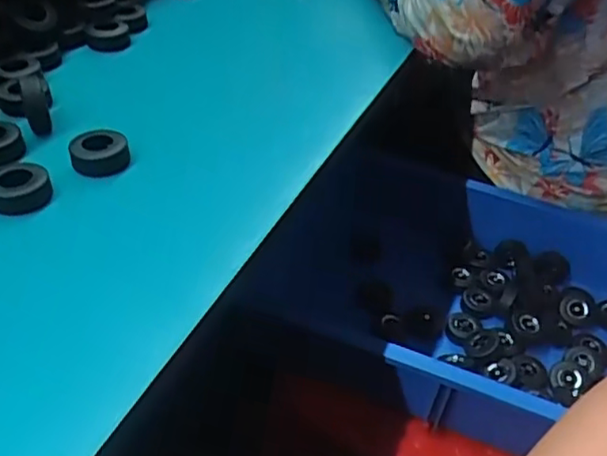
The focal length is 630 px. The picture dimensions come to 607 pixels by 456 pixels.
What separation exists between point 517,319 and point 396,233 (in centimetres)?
16.3

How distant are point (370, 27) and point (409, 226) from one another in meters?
0.233

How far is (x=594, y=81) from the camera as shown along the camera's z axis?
678mm

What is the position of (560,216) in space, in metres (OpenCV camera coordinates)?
(0.307, -0.014, 0.750)

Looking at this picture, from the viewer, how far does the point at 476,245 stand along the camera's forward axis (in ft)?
2.490

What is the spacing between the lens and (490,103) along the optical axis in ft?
2.506

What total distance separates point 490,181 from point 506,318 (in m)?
0.192

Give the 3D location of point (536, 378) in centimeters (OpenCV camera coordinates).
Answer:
(23.0, 14.9, 61.9)

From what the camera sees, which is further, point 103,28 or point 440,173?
point 440,173

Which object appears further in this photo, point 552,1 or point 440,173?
point 440,173

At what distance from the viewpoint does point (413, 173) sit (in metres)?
0.750

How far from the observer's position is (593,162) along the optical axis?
71.6 cm

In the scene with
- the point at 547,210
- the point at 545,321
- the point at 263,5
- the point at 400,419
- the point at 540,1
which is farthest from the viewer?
the point at 263,5

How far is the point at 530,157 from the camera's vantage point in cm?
74.2

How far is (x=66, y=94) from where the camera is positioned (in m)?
0.616

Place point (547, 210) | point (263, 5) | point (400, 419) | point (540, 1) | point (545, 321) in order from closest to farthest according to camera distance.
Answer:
point (540, 1) < point (400, 419) < point (545, 321) < point (547, 210) < point (263, 5)

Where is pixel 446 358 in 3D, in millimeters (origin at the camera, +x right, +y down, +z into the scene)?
(145, 132, 635)

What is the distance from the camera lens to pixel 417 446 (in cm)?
58.2

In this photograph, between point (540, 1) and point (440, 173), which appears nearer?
point (540, 1)

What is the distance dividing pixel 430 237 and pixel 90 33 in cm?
43.0

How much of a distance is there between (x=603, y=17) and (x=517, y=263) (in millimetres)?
288

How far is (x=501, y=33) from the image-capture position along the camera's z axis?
55.4 cm
